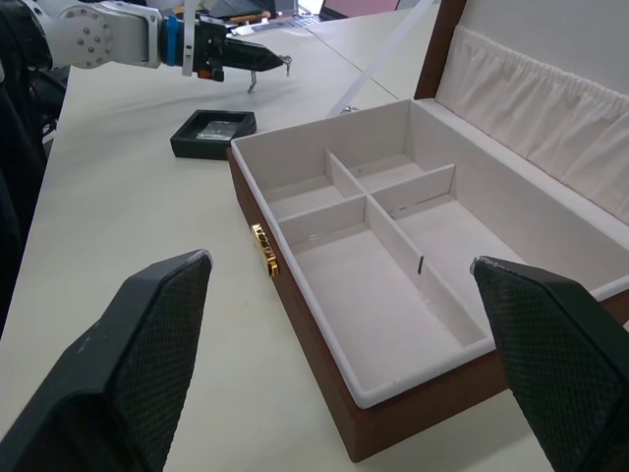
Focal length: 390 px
From where the picture was taken, point (479, 147) is about 26.9 centimetres away.
Point (611, 243) sits 19.9 centimetres from the camera.
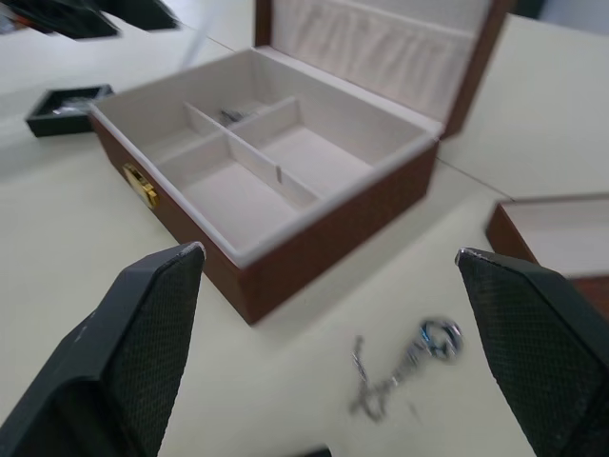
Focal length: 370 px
From where the picture was taken, point (114, 165) is about 32.1 centimetres away.
Point (529, 371) sits 7.2 centimetres from the camera.
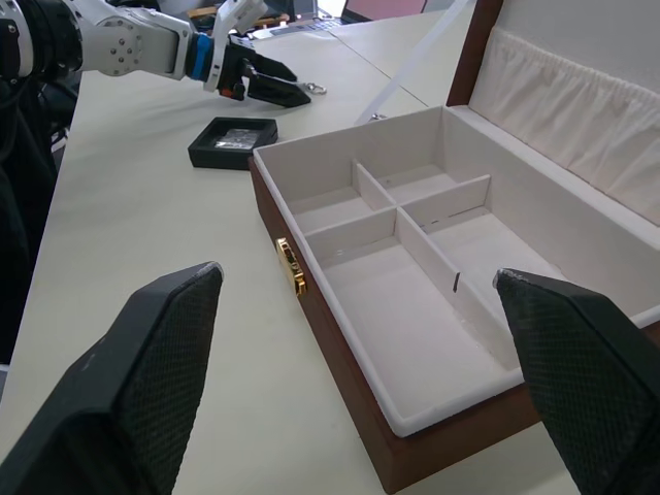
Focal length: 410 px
From where the picture was taken, point (541, 328) is about 8.2 centimetres away.
Point (221, 20) sits 42.3 centimetres from the camera.
